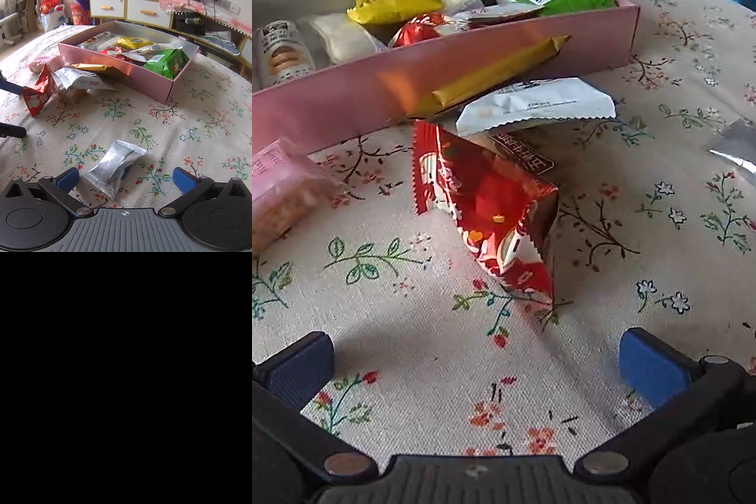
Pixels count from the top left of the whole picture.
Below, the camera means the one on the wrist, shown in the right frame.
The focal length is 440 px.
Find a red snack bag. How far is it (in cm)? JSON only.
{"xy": [485, 211], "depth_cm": 14.3}
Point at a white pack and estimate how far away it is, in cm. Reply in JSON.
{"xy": [538, 105], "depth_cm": 16.8}
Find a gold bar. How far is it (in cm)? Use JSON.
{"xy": [497, 75], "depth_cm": 20.2}
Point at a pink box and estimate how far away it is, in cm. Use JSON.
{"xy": [338, 99], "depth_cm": 20.3}
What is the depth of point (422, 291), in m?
0.165
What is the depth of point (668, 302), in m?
0.160
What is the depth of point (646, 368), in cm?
11.6
